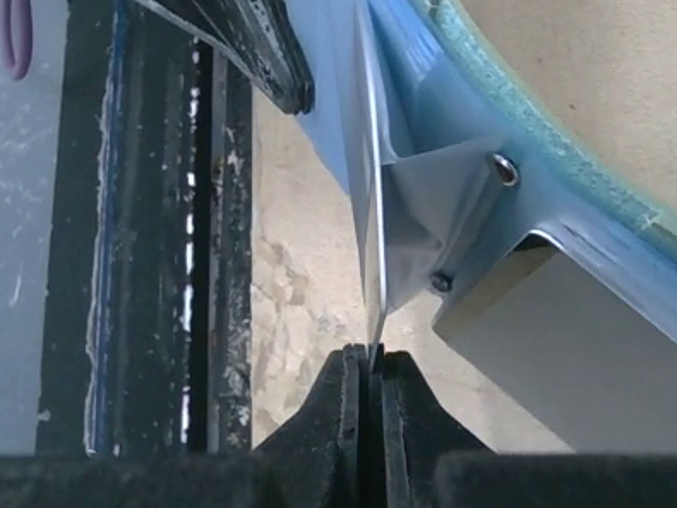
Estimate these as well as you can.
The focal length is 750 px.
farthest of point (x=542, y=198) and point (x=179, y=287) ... point (x=179, y=287)
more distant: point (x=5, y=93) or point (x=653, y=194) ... point (x=5, y=93)
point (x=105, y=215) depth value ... 37cm
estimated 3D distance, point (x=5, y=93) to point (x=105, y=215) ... 15cm
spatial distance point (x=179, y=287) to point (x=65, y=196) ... 11cm
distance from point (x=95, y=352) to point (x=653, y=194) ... 27cm
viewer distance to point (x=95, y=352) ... 36cm
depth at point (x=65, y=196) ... 40cm
